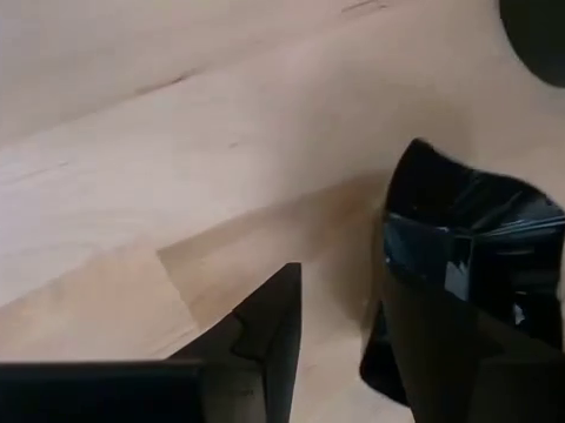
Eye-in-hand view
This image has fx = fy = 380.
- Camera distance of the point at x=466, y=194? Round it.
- 14 cm
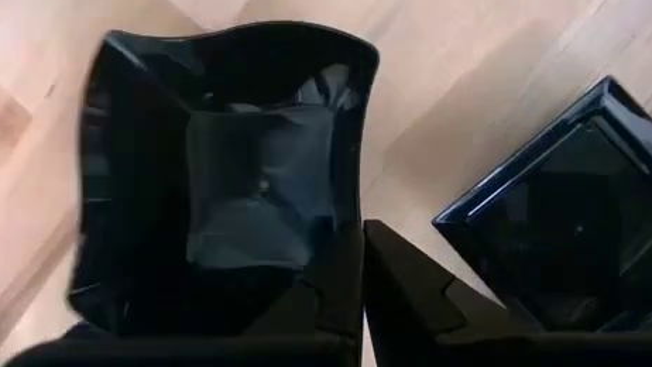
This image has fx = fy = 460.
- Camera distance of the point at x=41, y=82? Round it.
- 17 cm
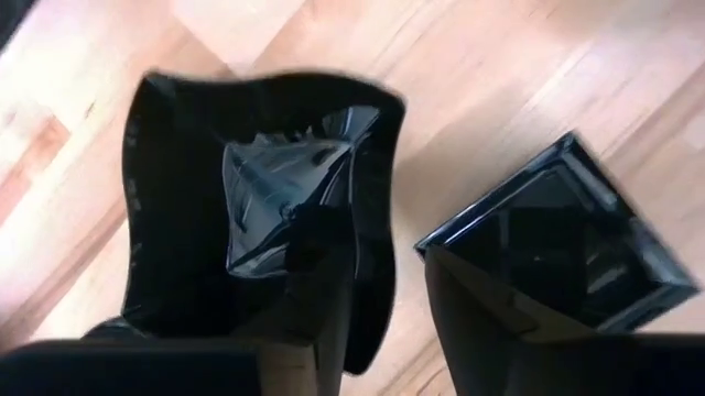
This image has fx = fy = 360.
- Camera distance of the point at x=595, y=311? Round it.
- 12 cm
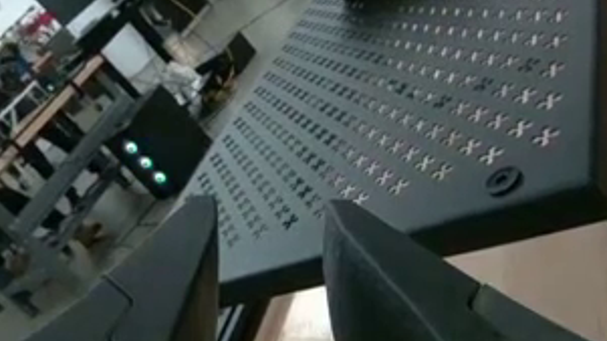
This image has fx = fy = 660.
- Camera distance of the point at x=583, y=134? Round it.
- 18 cm
